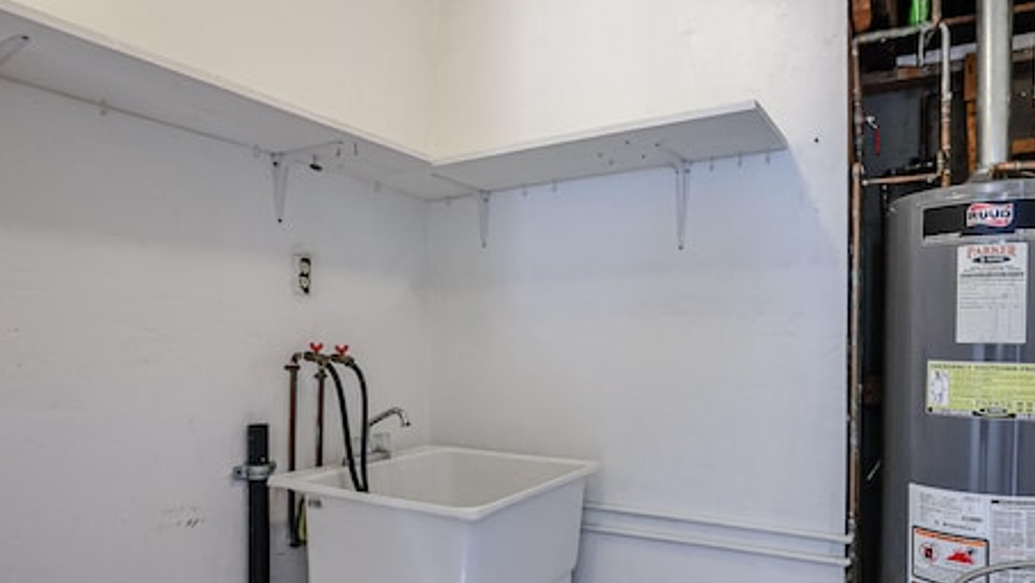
distance from camera to the utility sink at (442, 552), in meters? Format: JSON

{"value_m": 1.28}

distance from camera to the spot at (885, 172), in meters? Format: JSON

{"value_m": 1.83}

distance from camera to the spot at (375, 78), in meters? Format: JSON

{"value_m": 1.79}

